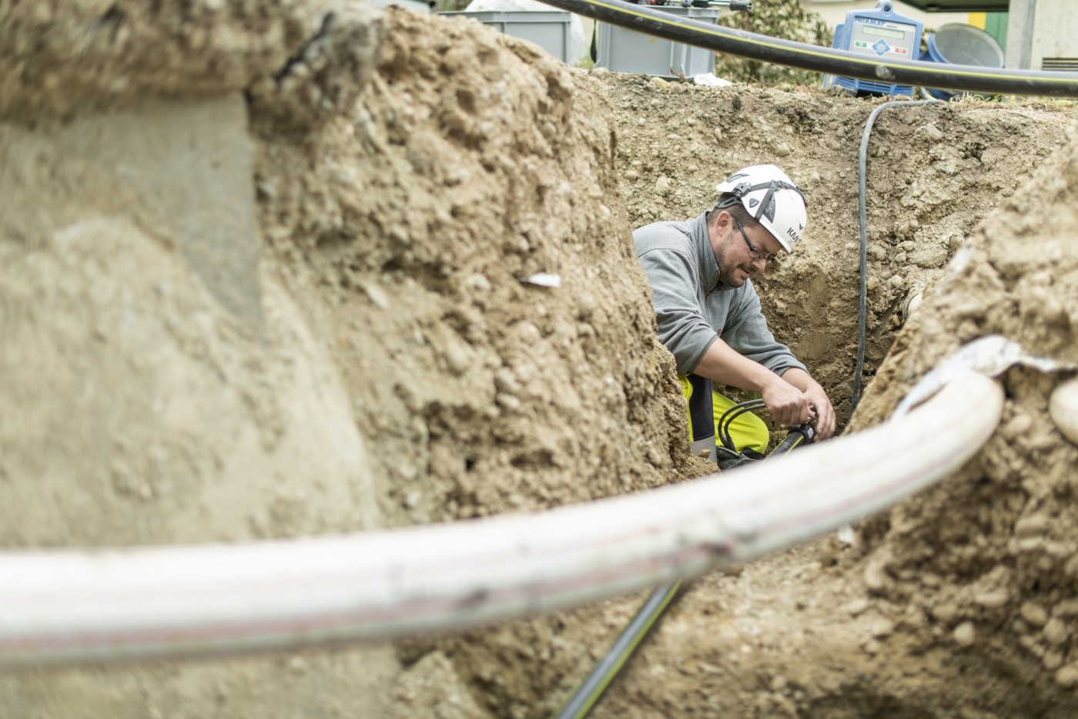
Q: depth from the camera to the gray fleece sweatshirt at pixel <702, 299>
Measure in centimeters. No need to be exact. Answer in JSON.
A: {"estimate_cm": 441}
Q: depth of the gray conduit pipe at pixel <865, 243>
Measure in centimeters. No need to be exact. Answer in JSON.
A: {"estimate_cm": 497}
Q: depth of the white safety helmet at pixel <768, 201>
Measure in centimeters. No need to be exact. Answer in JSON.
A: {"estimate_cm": 435}
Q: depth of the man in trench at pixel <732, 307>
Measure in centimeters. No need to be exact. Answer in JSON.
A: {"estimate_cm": 461}
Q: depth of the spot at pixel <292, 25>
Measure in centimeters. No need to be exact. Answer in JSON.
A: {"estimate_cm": 250}
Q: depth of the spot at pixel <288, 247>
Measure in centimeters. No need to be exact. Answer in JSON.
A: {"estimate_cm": 260}
